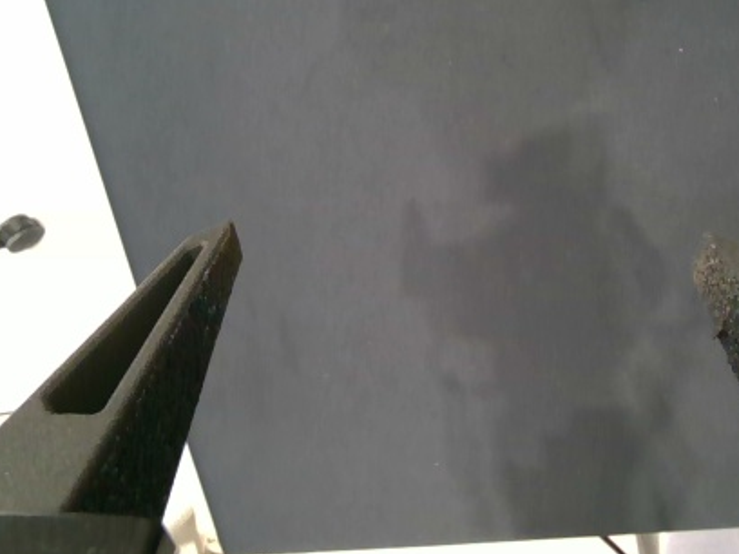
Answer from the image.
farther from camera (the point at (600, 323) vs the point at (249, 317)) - the point at (249, 317)
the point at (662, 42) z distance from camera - 10.2 inches
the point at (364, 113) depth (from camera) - 12.1 inches
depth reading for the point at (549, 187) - 11.4 inches
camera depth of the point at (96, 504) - 2.8 inches
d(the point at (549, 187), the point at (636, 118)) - 2.1 inches
